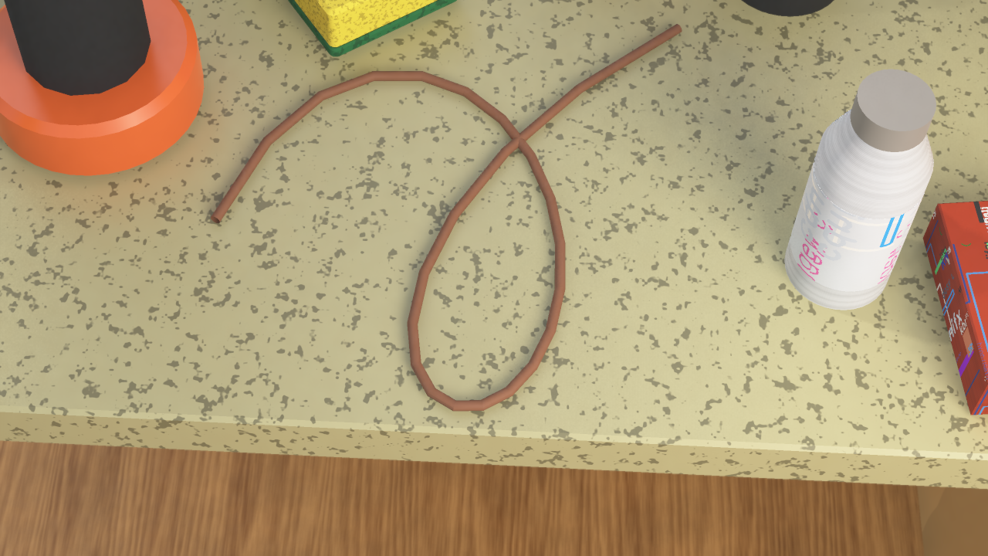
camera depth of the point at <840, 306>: 73.6 cm.
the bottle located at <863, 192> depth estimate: 67.0 cm.
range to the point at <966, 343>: 71.2 cm.
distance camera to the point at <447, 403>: 70.4 cm.
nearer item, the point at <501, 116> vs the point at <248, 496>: The point at <501, 116>.
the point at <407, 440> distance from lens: 70.9 cm.
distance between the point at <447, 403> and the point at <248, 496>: 81.7 cm.
